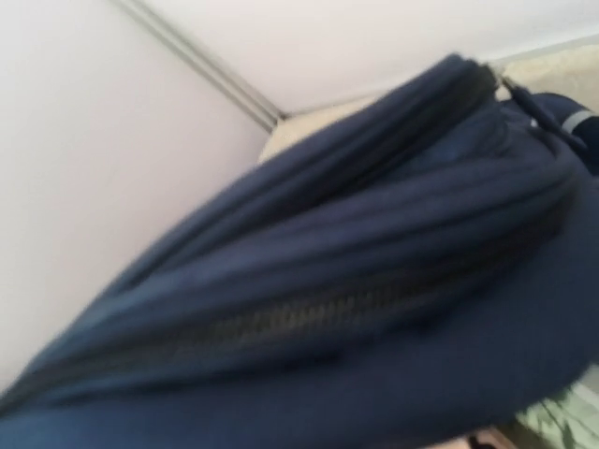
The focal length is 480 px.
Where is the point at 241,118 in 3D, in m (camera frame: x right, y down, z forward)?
(-0.094, -0.185, 0.817)

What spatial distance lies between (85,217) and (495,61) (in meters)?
0.572

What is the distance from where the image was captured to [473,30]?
50.0 centimetres

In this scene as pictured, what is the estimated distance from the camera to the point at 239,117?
816 millimetres

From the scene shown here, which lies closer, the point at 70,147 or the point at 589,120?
the point at 589,120

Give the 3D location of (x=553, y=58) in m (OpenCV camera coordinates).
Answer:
(0.257, -0.165, 0.425)

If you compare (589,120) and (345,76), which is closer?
(589,120)

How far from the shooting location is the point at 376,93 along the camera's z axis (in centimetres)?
63.0

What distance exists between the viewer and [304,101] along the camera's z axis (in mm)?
771

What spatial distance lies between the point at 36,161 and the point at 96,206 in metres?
0.106

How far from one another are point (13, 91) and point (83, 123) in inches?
4.27

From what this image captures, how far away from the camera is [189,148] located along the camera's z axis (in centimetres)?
75.7

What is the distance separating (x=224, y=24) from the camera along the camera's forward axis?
0.682 m

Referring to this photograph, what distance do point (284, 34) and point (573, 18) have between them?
1.244ft

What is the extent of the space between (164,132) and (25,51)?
23.9 cm

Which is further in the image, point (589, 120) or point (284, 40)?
point (284, 40)

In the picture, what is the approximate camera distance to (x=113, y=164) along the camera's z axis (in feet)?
2.223

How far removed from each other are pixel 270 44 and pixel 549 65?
1.310 feet

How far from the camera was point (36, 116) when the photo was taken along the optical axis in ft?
1.988

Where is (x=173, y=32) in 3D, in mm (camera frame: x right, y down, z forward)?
(-195, -310, 725)

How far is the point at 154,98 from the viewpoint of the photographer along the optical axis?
0.718 meters
